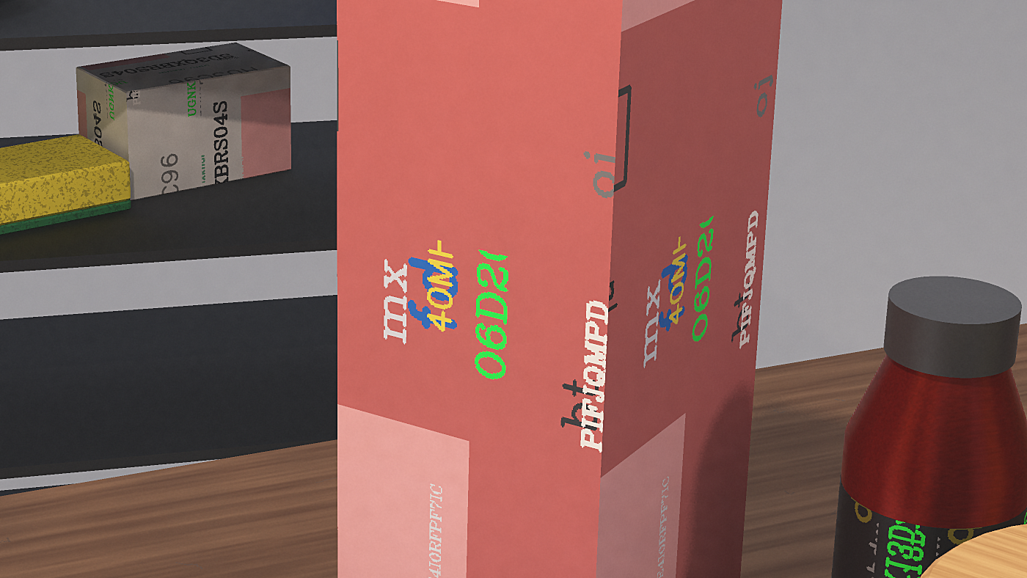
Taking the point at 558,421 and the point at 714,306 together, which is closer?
the point at 558,421

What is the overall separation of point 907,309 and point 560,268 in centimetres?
8.6

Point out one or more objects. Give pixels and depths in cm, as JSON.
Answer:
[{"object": "bottle", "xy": [934, 432], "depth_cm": 49.7}]

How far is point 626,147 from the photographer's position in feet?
1.49

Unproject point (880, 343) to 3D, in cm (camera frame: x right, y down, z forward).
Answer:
(45.0, 6.7, 270.8)

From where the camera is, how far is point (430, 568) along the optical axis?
509mm

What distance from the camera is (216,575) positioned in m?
0.61

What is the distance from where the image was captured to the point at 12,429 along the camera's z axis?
1428 mm

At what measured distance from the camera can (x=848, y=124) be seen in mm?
3575

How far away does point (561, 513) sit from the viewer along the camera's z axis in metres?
0.48

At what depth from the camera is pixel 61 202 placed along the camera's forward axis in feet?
4.55

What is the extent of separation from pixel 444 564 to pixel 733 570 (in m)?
0.09

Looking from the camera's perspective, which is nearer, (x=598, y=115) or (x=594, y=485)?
(x=598, y=115)

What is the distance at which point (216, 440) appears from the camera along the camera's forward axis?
55.96 inches

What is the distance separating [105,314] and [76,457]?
0.793 feet

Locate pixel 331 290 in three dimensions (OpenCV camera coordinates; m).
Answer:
(-0.233, 0.001, 2.825)

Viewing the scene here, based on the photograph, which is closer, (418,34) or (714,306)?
(418,34)

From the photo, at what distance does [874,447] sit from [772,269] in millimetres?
2450
